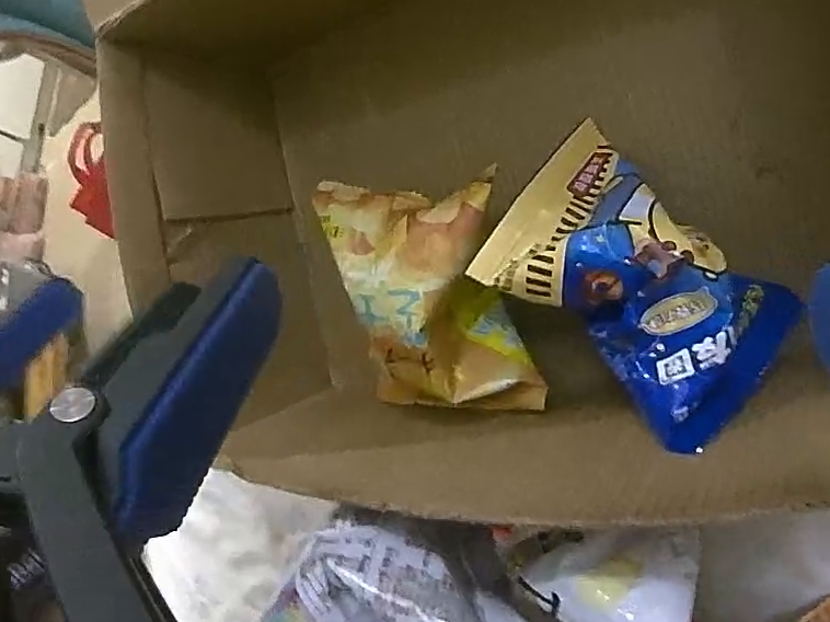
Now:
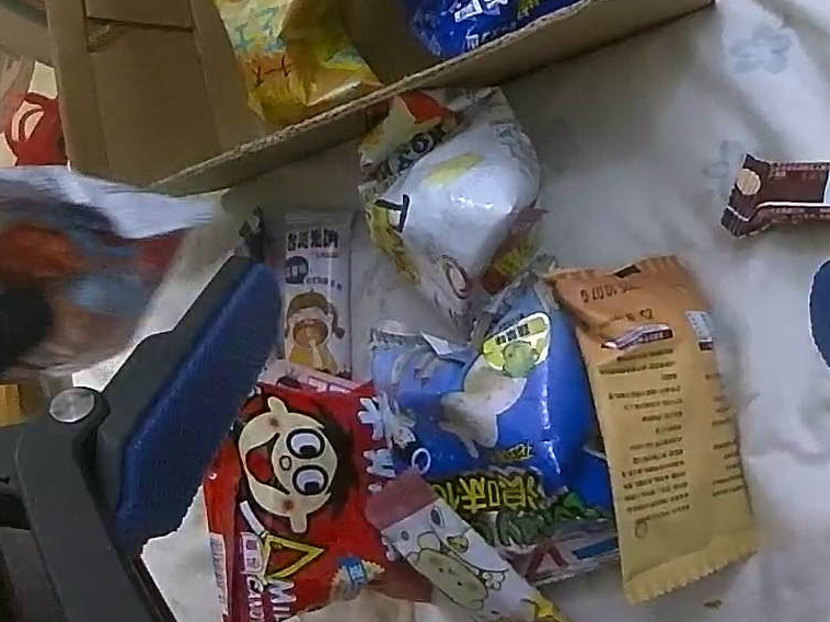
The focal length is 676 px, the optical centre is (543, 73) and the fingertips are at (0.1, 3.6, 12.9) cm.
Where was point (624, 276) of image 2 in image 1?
out of view
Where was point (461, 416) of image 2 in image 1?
out of view
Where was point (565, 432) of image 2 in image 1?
out of view
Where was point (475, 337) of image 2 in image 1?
out of view
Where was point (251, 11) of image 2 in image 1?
[380, 283]
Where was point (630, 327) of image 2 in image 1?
out of view
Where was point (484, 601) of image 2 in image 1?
out of view
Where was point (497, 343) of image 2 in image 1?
out of view
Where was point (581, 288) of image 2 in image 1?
out of view
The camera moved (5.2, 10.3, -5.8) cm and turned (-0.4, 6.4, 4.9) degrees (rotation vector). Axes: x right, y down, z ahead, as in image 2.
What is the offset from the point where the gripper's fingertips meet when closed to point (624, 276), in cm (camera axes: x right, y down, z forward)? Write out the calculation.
Same point in image 1: out of view, so can't triangulate
Estimated depth ≈ 20.5 cm
Right of the camera ≈ 2.5 cm
Down from the camera ≈ 6.4 cm
From the fingertips = (right, down, depth) - fingertips = (2.5, 6.4, 20.5) - (0.1, 3.6, 12.9) = (2.4, 2.8, 7.6) cm
Is that point where the fingertips would close? no
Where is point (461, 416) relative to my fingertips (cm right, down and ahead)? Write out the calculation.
Same point in image 1: out of view, so can't triangulate
Estimated depth ≈ 18.3 cm
Right of the camera ≈ -2.5 cm
Down from the camera ≈ 10.3 cm
From the fingertips = (right, down, depth) - fingertips = (-2.5, 10.3, 18.3) - (0.1, 3.6, 12.9) = (-2.6, 6.7, 5.4) cm
Is that point where the fingertips would close? no
